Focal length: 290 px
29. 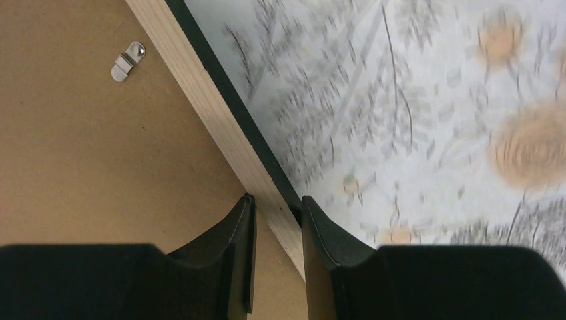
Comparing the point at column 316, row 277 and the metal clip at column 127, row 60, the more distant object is the metal clip at column 127, row 60.
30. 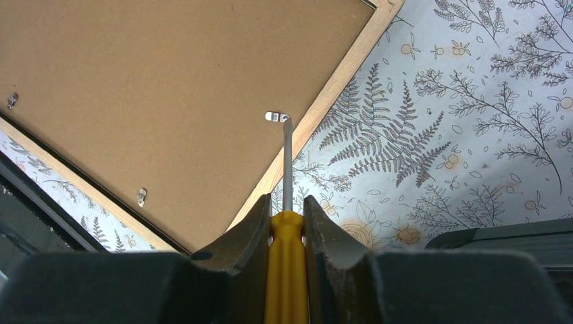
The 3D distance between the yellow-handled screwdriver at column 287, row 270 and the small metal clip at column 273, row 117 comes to 191mm.
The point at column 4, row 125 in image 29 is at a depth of 157mm.
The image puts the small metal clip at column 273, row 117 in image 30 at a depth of 275mm.
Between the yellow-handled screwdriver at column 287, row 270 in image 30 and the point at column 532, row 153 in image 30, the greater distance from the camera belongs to the point at column 532, row 153 in image 30.
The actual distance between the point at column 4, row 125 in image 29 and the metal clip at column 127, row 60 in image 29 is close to 89mm.
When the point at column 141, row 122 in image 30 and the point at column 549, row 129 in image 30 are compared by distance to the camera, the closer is the point at column 549, row 129 in image 30.
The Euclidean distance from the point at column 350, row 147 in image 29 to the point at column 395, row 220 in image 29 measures 49mm.
